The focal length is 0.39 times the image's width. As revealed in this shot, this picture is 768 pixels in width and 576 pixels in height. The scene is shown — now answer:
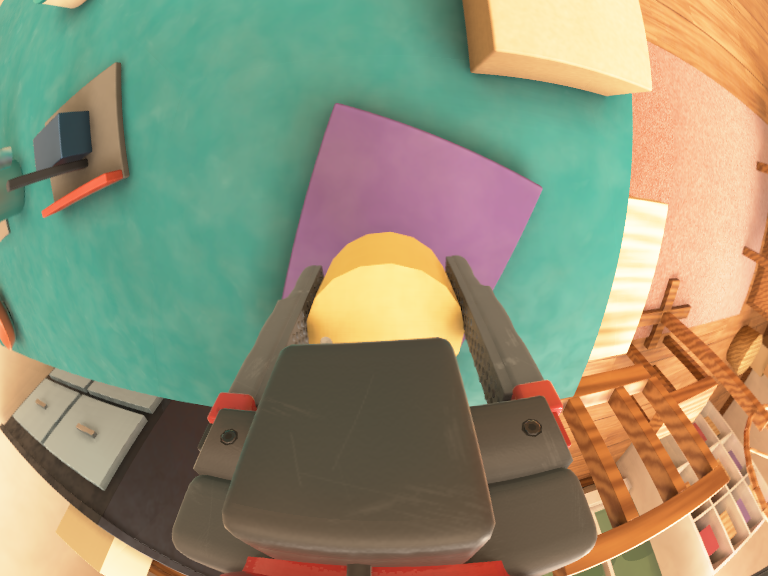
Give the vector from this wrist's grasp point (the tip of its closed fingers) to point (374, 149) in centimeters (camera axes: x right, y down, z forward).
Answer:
(-0.7, -8.4, 1.5)

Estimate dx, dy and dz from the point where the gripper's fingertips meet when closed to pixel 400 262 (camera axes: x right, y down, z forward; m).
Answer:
(0.006, -0.002, -0.052)

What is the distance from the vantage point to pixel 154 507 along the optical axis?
1.655ft

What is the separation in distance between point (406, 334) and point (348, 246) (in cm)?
5.7

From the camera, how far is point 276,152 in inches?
8.13

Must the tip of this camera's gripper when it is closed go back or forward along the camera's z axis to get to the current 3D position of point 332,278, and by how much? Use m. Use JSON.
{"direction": "back", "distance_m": 0.050}

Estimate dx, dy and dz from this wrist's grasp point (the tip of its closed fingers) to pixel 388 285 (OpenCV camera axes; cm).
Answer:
(0.1, 0.7, -5.4)

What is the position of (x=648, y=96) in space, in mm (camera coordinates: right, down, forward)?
(1099, -795, 689)

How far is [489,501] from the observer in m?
0.025

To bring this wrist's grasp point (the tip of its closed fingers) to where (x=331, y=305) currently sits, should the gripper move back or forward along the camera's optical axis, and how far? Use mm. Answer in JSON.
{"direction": "back", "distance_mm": 50}

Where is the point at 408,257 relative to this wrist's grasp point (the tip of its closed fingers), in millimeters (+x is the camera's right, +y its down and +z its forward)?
(10, -5, -45)

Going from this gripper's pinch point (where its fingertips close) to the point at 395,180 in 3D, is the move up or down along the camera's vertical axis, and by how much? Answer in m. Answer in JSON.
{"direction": "up", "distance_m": 0.065}

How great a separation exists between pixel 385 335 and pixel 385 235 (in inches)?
2.09

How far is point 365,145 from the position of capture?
7.16 inches

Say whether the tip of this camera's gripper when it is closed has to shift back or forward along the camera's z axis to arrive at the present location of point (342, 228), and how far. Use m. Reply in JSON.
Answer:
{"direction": "forward", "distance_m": 0.040}

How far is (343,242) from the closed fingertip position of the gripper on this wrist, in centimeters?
5.9

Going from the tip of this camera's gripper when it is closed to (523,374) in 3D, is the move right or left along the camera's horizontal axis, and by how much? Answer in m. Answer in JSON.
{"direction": "right", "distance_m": 0.041}

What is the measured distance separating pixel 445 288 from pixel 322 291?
50 millimetres

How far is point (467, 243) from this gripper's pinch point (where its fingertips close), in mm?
78

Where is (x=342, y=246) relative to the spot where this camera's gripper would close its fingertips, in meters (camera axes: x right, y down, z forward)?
(-0.031, -0.022, 0.046)
